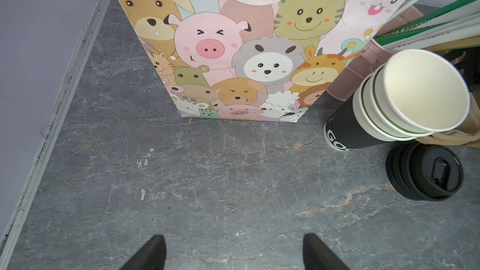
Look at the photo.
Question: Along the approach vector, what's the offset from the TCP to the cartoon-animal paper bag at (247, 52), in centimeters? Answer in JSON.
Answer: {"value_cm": 13.0}

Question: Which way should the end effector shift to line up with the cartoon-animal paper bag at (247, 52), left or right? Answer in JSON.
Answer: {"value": "right"}

